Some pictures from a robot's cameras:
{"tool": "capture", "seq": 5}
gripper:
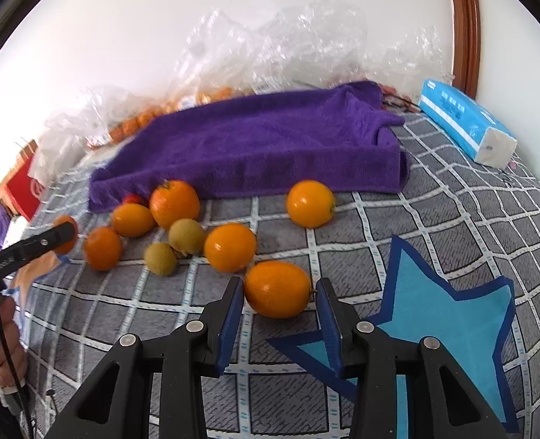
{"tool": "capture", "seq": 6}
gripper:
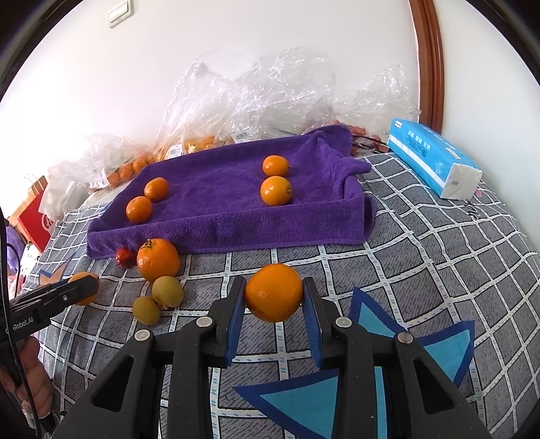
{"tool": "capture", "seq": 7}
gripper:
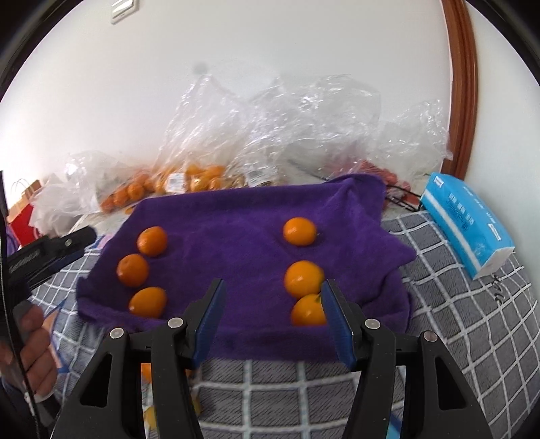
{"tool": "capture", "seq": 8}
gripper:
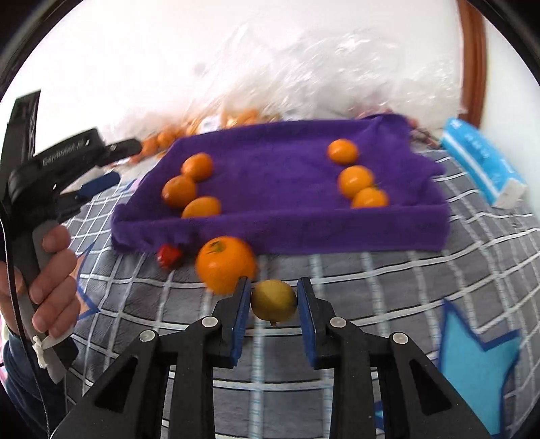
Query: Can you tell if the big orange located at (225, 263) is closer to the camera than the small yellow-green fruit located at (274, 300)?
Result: Nope
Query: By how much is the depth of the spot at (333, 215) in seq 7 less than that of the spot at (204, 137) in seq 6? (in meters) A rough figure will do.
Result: 0.14 meters
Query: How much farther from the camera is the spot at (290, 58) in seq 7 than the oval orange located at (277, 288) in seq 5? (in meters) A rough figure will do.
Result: 0.20 meters
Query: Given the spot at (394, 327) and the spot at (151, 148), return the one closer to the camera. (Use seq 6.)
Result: The spot at (394, 327)
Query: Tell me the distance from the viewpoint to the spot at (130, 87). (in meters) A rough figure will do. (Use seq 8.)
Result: 0.35 meters
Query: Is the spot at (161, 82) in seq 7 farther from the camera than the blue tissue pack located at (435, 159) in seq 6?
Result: Yep
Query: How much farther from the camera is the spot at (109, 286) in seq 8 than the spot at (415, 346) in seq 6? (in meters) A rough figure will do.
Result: 0.11 meters
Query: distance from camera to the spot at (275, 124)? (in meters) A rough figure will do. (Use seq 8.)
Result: 0.29 meters
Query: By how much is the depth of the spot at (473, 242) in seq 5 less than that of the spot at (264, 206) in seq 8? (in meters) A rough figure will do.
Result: 0.09 meters
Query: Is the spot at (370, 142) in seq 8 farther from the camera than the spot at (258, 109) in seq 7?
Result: Nope
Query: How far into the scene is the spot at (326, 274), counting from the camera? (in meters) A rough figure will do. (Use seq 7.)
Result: 0.20 meters
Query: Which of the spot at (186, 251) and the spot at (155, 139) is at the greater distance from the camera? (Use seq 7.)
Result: The spot at (155, 139)
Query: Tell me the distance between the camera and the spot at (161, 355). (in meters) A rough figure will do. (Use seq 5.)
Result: 0.06 meters
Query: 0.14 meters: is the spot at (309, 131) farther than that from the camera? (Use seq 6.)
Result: Yep
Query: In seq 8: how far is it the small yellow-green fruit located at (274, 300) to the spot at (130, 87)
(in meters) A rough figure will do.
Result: 0.61 meters
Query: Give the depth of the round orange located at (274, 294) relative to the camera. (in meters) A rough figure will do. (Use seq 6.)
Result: 0.10 meters
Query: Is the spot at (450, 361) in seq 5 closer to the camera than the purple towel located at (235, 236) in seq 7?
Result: Yep
